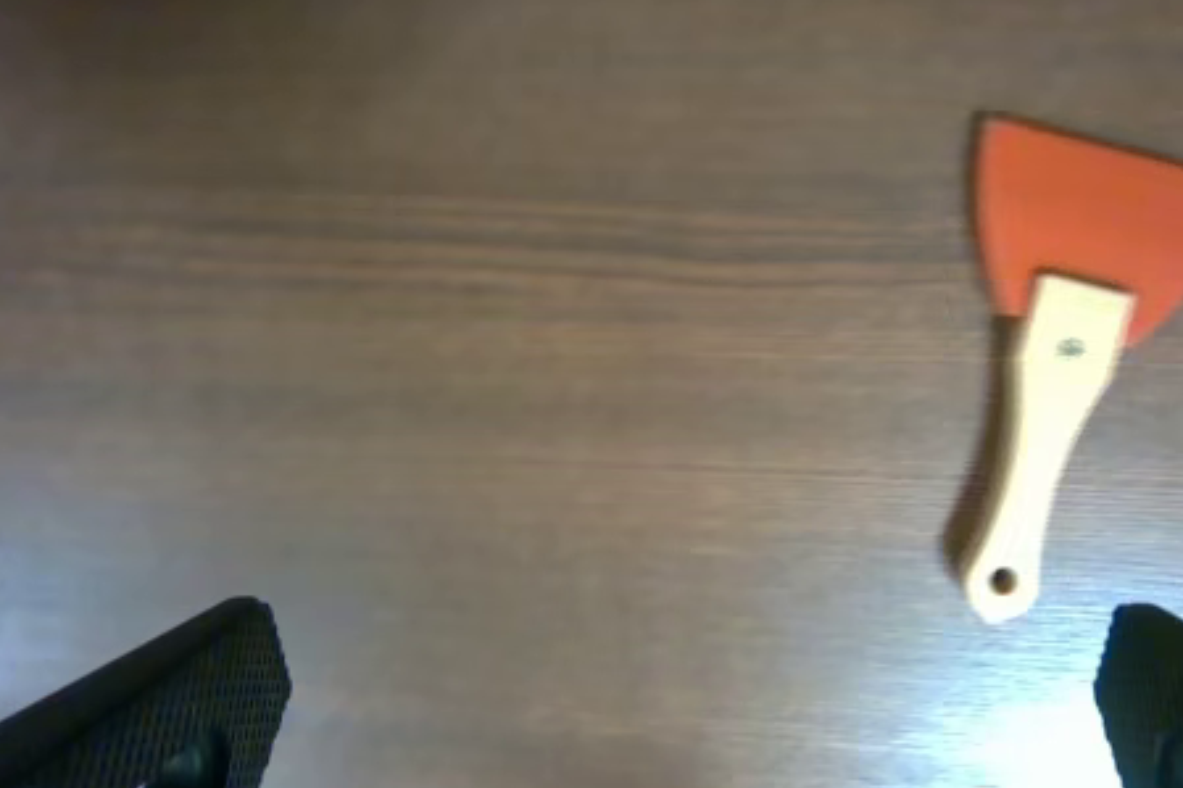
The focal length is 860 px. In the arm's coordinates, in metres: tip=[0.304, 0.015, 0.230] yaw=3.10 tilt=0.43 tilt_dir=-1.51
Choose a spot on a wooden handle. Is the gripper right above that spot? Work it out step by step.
Wooden handle: at (1068, 354)
Where the gripper would land: (712, 420)
Error right in the image ≈ 0.130 m
Error up in the image ≈ 0.027 m
Image right, in the arm's axes = (cos(yaw), sin(yaw)) = (cos(3.10), sin(3.10)) = (-0.999, 0.042)
Image up, in the arm's axes = (-sin(yaw), cos(yaw)) = (-0.042, -0.999)
Move = error right · image right + error up · image up = 0.130 · (-0.999, 0.042) + 0.027 · (-0.042, -0.999) = (-0.131, -0.022) m
New position = tip + move = (0.304, 0.015) + (-0.131, -0.022) = (0.173, -0.007) m
Distance to move = √((-0.131)² + (-0.022)²) = 0.133 m
Lined up (within 0.02 m)? 0.133 ≥ 0.02, so no
